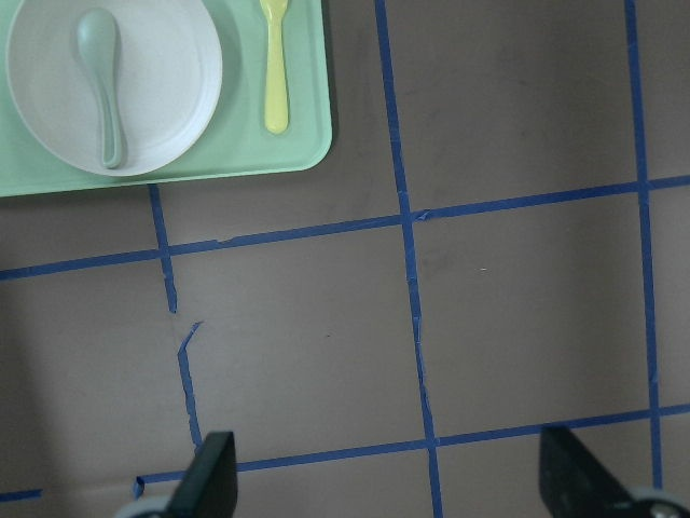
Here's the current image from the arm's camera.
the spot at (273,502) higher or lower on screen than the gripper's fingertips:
lower
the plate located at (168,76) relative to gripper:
18.6 cm to the left; 20.0 cm up; 33.8 cm forward
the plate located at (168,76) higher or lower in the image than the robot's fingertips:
higher
